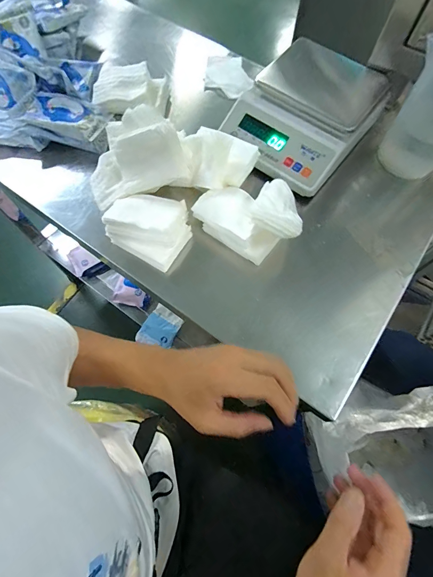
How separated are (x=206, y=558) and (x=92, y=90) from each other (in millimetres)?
812

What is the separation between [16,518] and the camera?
0.172 metres

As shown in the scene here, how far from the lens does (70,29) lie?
0.592 metres

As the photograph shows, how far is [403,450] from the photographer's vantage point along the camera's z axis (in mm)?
855

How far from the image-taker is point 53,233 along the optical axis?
44.34 inches

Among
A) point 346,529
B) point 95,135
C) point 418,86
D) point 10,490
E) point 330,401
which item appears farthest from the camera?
point 95,135

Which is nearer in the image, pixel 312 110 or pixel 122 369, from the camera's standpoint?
pixel 122 369

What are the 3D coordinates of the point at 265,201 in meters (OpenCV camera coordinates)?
(0.067, -0.118, 0.426)

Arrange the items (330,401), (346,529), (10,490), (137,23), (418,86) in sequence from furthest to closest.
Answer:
(137,23), (418,86), (330,401), (346,529), (10,490)

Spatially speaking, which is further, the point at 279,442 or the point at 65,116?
the point at 279,442

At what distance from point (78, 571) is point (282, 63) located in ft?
2.186

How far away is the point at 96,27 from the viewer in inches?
25.35

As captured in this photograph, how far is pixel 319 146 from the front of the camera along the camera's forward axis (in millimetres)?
480

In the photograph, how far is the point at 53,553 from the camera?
19.0 centimetres

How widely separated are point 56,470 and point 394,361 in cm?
96.6

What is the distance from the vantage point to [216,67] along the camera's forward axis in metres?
0.616

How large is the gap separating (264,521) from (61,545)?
0.437 meters

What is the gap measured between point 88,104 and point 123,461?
1.856 feet

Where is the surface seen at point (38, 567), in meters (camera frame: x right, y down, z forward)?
(-0.101, 0.158, 0.179)

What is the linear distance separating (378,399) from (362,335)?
0.536 m

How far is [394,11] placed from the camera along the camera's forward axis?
44.8 cm

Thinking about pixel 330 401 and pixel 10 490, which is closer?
pixel 10 490

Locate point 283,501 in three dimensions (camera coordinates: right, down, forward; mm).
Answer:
(113, 358, 532)
